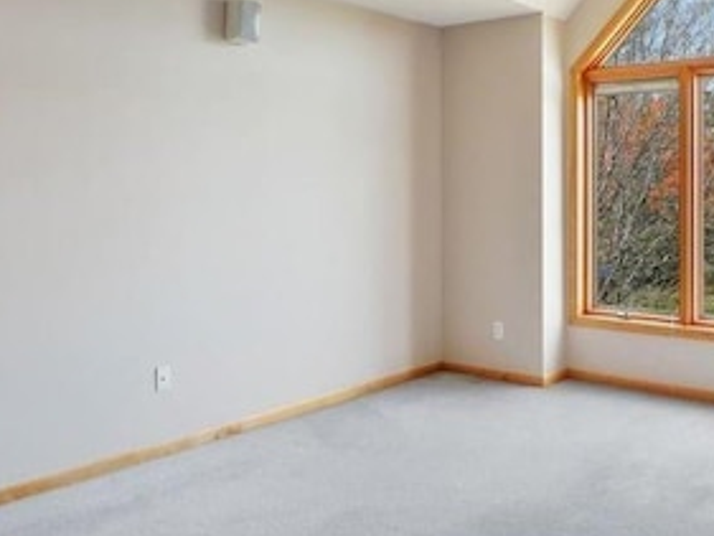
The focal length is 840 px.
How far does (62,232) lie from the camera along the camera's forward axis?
3.92m

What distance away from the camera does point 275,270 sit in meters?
4.82

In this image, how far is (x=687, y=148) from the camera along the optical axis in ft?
16.3

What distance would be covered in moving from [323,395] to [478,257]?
4.60ft

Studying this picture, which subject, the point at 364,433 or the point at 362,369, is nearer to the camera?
the point at 364,433

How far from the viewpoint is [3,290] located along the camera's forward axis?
12.3 ft

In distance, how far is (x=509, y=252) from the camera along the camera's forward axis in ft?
18.0

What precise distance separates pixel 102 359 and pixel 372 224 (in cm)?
190

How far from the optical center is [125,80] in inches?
160

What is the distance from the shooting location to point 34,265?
3844 millimetres

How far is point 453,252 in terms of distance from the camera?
5796mm

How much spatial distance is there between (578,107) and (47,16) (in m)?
3.25

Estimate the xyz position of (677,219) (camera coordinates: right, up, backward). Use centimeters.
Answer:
(201, 30, -506)

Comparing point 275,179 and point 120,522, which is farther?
point 275,179

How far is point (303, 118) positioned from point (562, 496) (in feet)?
8.33

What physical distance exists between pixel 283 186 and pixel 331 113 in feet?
1.89

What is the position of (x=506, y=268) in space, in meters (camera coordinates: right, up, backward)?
(1.00, 0.00, -5.51)

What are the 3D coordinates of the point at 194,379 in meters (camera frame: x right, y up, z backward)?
(-0.80, -0.55, -4.48)

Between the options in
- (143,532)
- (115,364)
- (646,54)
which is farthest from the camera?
(646,54)

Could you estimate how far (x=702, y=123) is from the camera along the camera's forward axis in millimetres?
4936

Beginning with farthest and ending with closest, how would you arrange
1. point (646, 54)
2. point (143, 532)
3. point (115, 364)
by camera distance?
1. point (646, 54)
2. point (115, 364)
3. point (143, 532)

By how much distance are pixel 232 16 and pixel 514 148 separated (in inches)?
80.4
